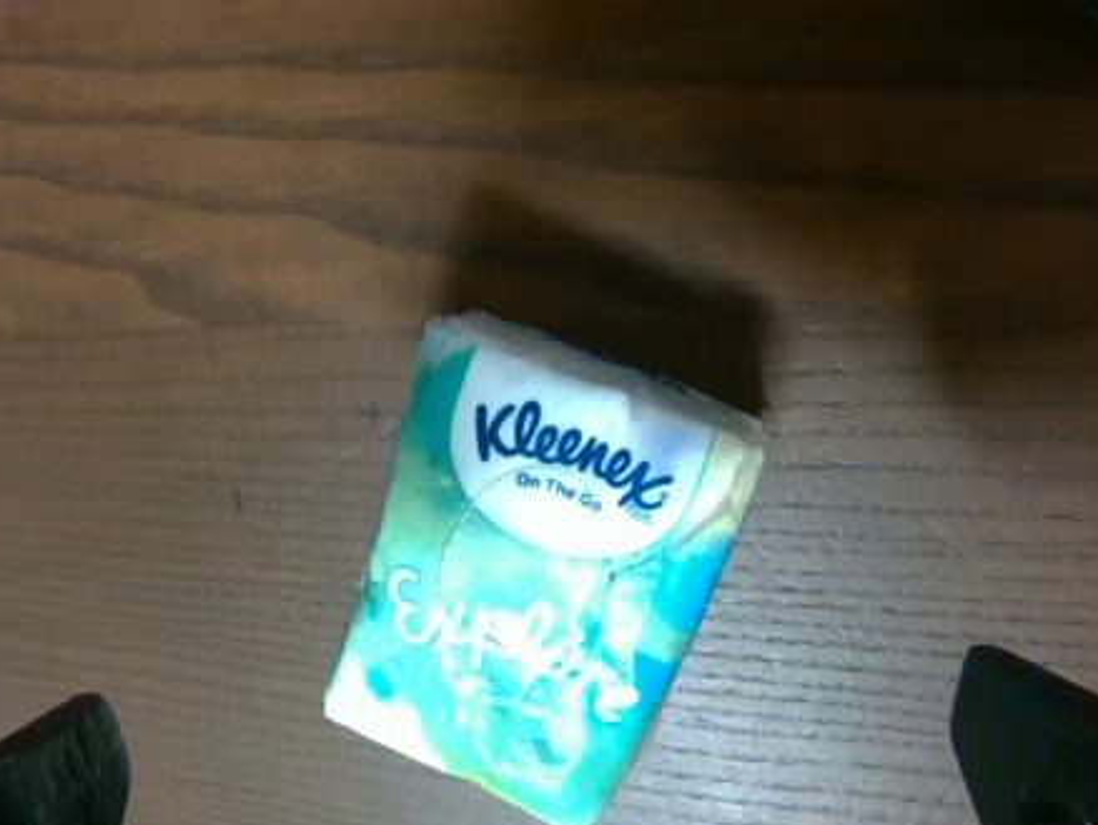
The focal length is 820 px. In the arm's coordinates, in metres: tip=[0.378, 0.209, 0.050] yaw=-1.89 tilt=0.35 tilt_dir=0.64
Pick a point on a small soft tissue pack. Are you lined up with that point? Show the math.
Small soft tissue pack: at (575, 467)
Where the gripper would land: (562, 652)
Gap right in the image ≈ 0.001 m
Gap up in the image ≈ 0.028 m
Image right, in the arm's axes = (cos(yaw), sin(yaw)) = (cos(-1.89), sin(-1.89)) = (-0.314, -0.949)
Image up, in the arm's axes = (-sin(yaw), cos(yaw)) = (0.949, -0.314)
Move = gap right · image right + gap up · image up = 0.001 · (-0.314, -0.949) + 0.028 · (0.949, -0.314) = (0.026, -0.010) m
Goal = tip + move = (0.378, 0.209) + (0.026, -0.010) = (0.404, 0.199) m
Length of the move = √(0.026² + (-0.010)²) = 0.028 m
Lined up (within 0.02 m)? 0.028 ≥ 0.02, so no
